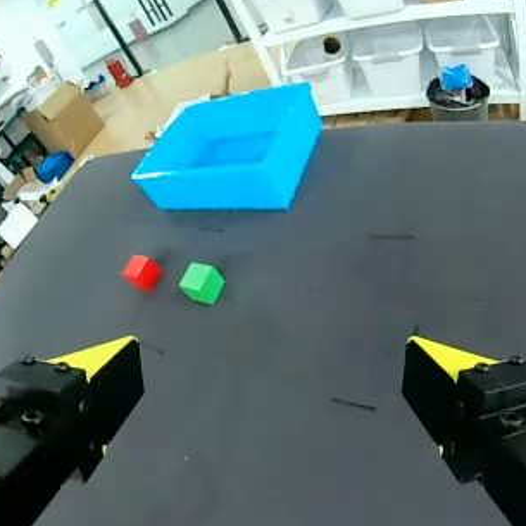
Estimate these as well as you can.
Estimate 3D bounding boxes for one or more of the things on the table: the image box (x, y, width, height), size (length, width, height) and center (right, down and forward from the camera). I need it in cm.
1. green cube: [179, 262, 45, 43]; [3.6, 3.2, 2.7]; [-6.1, 2.5, 37.8] cm

